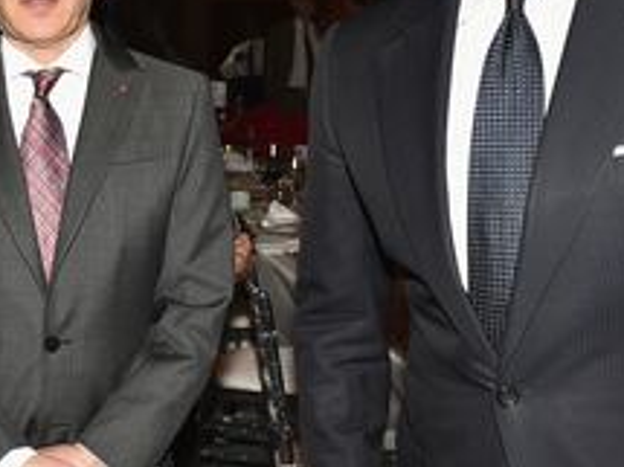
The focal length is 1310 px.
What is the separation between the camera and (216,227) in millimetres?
2250

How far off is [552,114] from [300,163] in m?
4.62

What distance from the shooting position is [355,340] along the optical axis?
6.62 ft

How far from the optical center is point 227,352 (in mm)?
4689

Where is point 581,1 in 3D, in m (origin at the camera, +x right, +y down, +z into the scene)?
(0.34, -0.29, 1.73)

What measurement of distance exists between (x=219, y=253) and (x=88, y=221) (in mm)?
254

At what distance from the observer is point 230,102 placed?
34.0ft

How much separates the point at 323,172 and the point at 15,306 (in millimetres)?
543

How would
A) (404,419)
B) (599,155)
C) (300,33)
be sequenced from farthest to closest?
(300,33)
(404,419)
(599,155)

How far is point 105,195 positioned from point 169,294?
0.71 feet

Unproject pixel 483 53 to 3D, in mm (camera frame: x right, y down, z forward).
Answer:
(230, -246, 1841)

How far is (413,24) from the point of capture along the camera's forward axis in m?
1.92

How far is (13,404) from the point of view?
6.91ft

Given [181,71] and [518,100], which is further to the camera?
[181,71]

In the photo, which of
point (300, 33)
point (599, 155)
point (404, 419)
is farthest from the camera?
point (300, 33)

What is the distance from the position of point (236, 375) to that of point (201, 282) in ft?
7.55

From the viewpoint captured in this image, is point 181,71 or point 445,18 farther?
point 181,71

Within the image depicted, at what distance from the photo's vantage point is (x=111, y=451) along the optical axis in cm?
208

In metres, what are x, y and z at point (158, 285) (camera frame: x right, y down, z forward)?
(-0.26, 0.09, 2.23)

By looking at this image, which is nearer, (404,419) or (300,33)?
(404,419)

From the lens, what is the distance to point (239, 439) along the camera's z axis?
499 centimetres

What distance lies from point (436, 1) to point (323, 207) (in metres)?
0.35

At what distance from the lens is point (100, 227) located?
211cm
